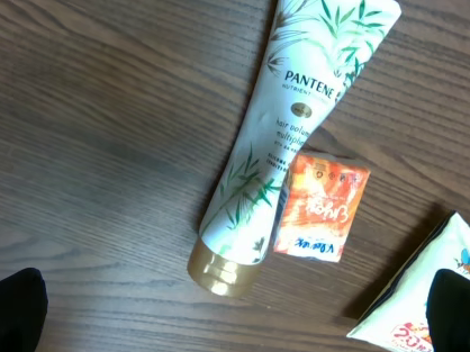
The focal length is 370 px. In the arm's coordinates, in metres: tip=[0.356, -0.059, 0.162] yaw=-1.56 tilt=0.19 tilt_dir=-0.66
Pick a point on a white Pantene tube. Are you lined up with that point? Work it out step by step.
White Pantene tube: at (335, 18)
Where the gripper would land: (200, 135)
Error right in the image ≈ 0.078 m
Error up in the image ≈ 0.076 m
Image right, in the arm's axes = (cos(yaw), sin(yaw)) = (cos(-1.56), sin(-1.56)) = (0.011, -1.000)
Image up, in the arm's axes = (-sin(yaw), cos(yaw)) = (1.000, 0.011)
Move = error right · image right + error up · image up = 0.078 · (0.011, -1.000) + 0.076 · (1.000, 0.011) = (0.077, -0.077) m
Goal = tip + move = (0.356, -0.059) + (0.077, -0.077) = (0.433, -0.136) m
Distance to move = √(0.077² + (-0.077)²) = 0.109 m
Lined up (within 0.02 m)? 0.109 ≥ 0.02, so no
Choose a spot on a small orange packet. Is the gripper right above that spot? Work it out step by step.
Small orange packet: at (325, 182)
Where the gripper would land: (200, 135)
Error right in the image ≈ 0.082 m
Error up in the image ≈ -0.027 m
Image right, in the arm's axes = (cos(yaw), sin(yaw)) = (cos(-1.56), sin(-1.56)) = (0.011, -1.000)
Image up, in the arm's axes = (-sin(yaw), cos(yaw)) = (1.000, 0.011)
Move = error right · image right + error up · image up = 0.082 · (0.011, -1.000) + (-0.027) · (1.000, 0.011) = (-0.026, -0.082) m
Goal = tip + move = (0.356, -0.059) + (-0.026, -0.082) = (0.330, -0.141) m
Distance to move = √((-0.026)² + (-0.082)²) = 0.086 m
Lined up (within 0.02 m)? 0.086 ≥ 0.02, so no
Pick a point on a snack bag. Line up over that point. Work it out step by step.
Snack bag: at (392, 327)
Where the gripper would land: (200, 135)
Error right in the image ≈ 0.152 m
Error up in the image ≈ -0.157 m
Image right, in the arm's axes = (cos(yaw), sin(yaw)) = (cos(-1.56), sin(-1.56)) = (0.011, -1.000)
Image up, in the arm's axes = (-sin(yaw), cos(yaw)) = (1.000, 0.011)
Move = error right · image right + error up · image up = 0.152 · (0.011, -1.000) + (-0.157) · (1.000, 0.011) = (-0.155, -0.154) m
Goal = tip + move = (0.356, -0.059) + (-0.155, -0.154) = (0.201, -0.213) m
Distance to move = √((-0.155)² + (-0.154)²) = 0.218 m
Lined up before the move (within 0.02 m)? 0.218 ≥ 0.02, so no
